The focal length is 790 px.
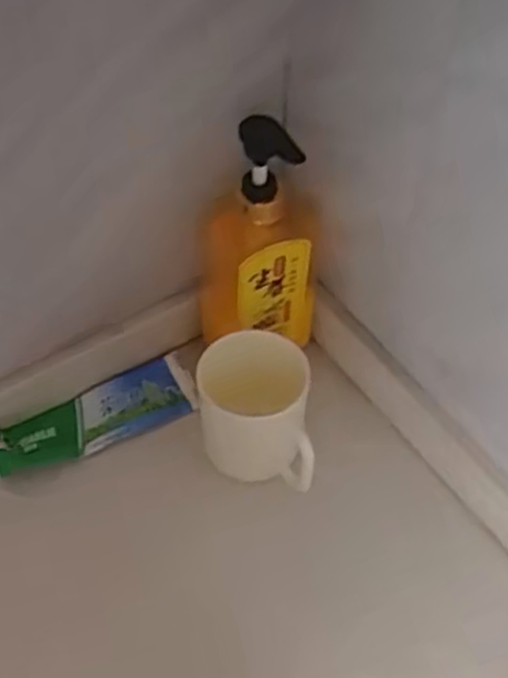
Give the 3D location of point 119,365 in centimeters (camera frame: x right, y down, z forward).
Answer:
(-11.1, 2.2, 64.9)

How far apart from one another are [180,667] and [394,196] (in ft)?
1.208

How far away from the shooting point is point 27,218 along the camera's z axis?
1.747 feet

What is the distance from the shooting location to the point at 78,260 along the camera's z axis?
0.581 m

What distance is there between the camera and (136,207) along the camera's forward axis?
0.589 m

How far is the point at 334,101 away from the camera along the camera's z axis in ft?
1.762

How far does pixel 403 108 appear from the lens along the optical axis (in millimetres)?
497

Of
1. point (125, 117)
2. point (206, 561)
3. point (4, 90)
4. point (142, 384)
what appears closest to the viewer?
point (4, 90)

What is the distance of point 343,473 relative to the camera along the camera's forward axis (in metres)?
0.598

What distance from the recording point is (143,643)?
0.571m

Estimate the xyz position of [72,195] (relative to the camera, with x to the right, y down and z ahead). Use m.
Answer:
(-0.123, -0.096, 0.548)

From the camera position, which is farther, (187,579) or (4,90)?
(187,579)

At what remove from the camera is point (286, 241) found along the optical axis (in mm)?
588

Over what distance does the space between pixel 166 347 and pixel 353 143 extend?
0.231 m

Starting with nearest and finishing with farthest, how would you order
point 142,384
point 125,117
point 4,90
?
1. point 4,90
2. point 125,117
3. point 142,384

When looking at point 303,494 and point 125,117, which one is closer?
point 125,117

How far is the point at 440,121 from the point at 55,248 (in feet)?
0.873

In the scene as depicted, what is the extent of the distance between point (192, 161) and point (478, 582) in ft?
1.206

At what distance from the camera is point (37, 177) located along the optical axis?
1.697 ft

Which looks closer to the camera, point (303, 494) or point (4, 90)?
point (4, 90)

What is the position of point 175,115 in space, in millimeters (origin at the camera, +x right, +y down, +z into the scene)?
(-53, -148, 553)

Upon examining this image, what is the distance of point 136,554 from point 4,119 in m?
0.315

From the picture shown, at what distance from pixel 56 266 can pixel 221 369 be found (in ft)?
0.455
